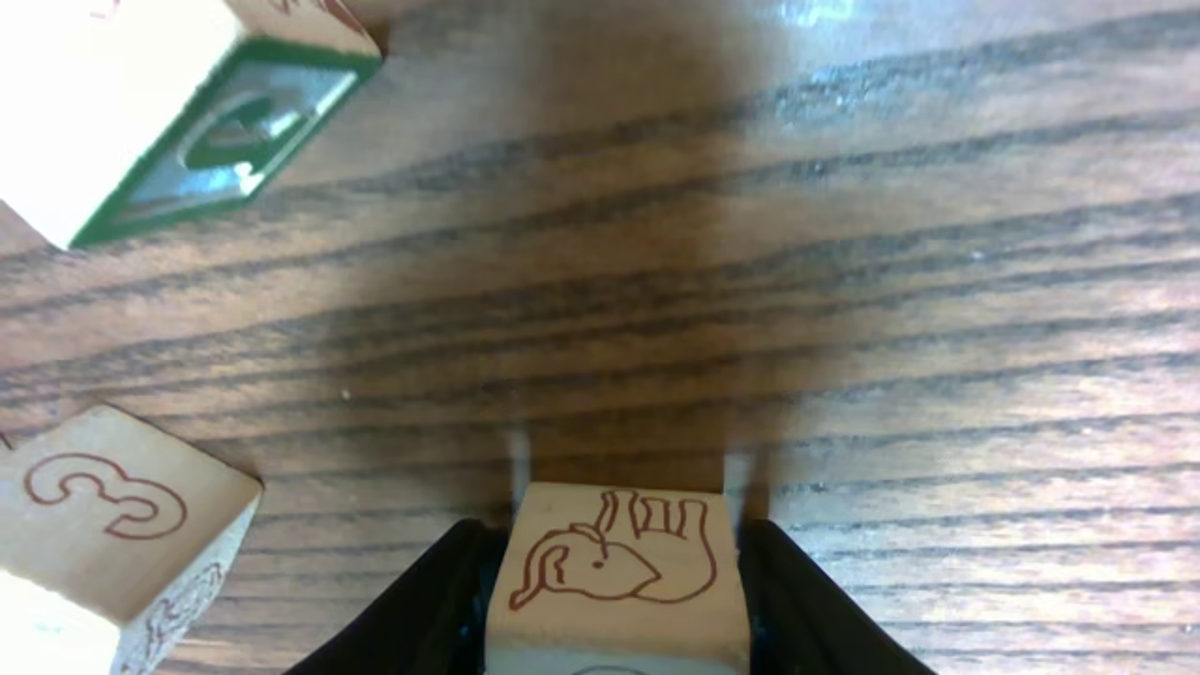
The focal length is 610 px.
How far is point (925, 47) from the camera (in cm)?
7.0
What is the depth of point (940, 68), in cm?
7.1
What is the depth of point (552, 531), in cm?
8.3
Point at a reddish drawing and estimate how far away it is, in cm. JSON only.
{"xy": [152, 505], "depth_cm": 8.7}
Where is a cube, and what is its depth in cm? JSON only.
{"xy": [619, 600], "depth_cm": 7.3}
